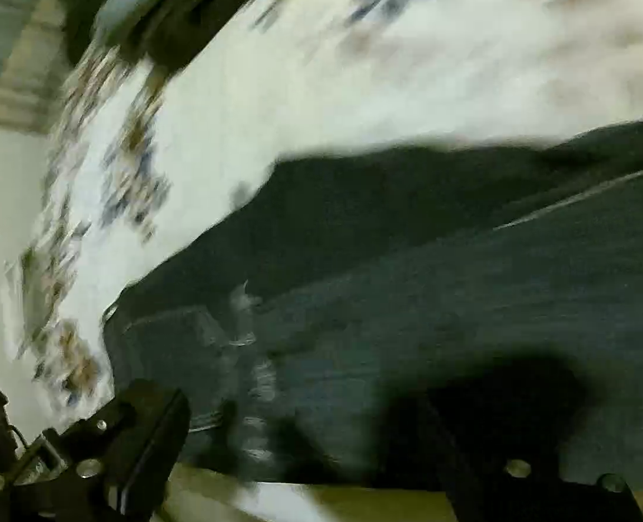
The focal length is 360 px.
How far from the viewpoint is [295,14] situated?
235 millimetres

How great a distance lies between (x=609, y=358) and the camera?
0.311 feet

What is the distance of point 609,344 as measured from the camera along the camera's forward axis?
0.313 feet

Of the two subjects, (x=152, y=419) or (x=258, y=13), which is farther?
(x=258, y=13)

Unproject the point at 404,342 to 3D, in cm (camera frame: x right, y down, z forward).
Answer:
(3.5, 3.4, 14.8)

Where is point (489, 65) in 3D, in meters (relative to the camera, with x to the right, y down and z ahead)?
(0.086, -0.103, 0.153)

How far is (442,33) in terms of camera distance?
16.9 centimetres

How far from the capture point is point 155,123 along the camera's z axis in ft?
1.126

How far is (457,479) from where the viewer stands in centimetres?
7.2

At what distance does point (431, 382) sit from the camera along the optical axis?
13.8cm

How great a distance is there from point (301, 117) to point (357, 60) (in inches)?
2.10

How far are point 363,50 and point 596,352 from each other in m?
0.206

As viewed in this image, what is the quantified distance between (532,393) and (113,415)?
13.9cm

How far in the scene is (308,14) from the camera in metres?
0.228

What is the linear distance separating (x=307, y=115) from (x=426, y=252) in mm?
130

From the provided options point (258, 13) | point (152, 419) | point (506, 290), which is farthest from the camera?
point (258, 13)

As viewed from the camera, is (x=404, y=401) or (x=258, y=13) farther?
(x=258, y=13)

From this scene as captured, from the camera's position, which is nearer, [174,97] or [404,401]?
[404,401]

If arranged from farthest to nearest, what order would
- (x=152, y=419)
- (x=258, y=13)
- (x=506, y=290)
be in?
(x=258, y=13) → (x=506, y=290) → (x=152, y=419)

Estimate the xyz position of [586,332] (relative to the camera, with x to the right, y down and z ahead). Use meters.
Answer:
(0.095, 0.023, 0.102)

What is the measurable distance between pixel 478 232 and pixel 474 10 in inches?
5.35

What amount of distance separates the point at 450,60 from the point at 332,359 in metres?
0.170

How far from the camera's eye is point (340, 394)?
0.163 m
